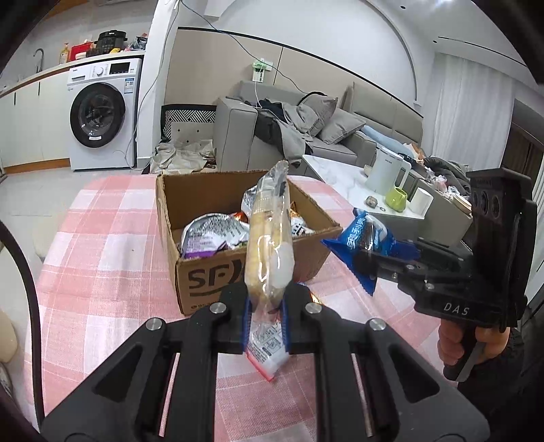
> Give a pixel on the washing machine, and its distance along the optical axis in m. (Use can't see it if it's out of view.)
[102, 112], 1.5 metres
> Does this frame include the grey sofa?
yes
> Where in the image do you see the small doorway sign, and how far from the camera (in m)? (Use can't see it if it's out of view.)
can't see it
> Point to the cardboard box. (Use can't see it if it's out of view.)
[204, 282]
